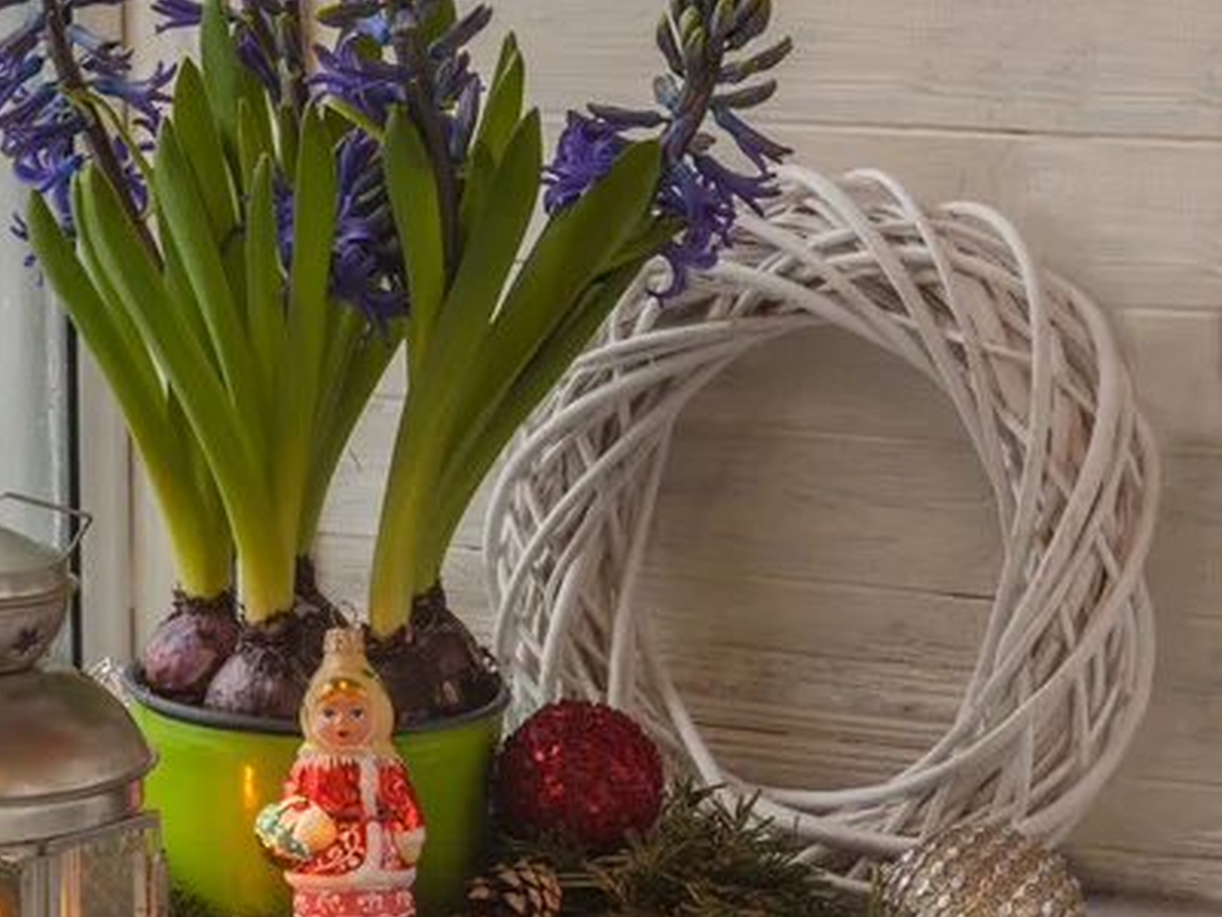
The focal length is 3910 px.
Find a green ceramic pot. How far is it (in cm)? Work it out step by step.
Pixel: (255, 777)
Endpoints: (148, 796), (487, 808)
Size in pixels = √((487 − 148)² + (808 − 796)²) = 339 px
Real size ≈ 11.9 cm
Distance from the camera = focal length × real size ÷ size in pixels = 3910 × 11.9 ÷ 339 = 137.3 cm
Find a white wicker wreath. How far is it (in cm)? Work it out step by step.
Pixel: (1015, 432)
Endpoints: (551, 401), (1150, 609)
Size in pixels = √((1150 − 551)² + (609 − 401)²) = 634 px
Real size ≈ 23.6 cm
Distance from the camera = focal length × real size ÷ size in pixels = 3910 × 23.6 ÷ 634 = 145.5 cm
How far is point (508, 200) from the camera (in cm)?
132.9
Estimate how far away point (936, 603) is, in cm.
154.2
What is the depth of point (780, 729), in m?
1.574
